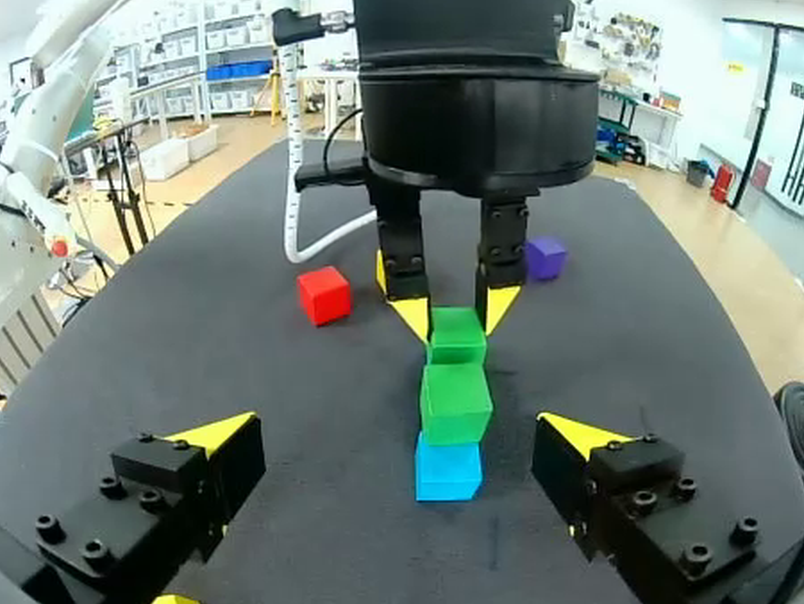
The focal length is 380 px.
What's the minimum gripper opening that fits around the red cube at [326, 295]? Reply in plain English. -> The red cube at [326, 295]: about 3.8 centimeters.
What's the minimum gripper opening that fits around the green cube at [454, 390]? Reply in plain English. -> The green cube at [454, 390]: about 3.3 centimeters.
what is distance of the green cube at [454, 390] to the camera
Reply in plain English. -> Estimated at 17.3 centimeters.
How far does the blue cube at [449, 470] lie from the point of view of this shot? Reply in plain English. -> Around 16.9 centimeters.
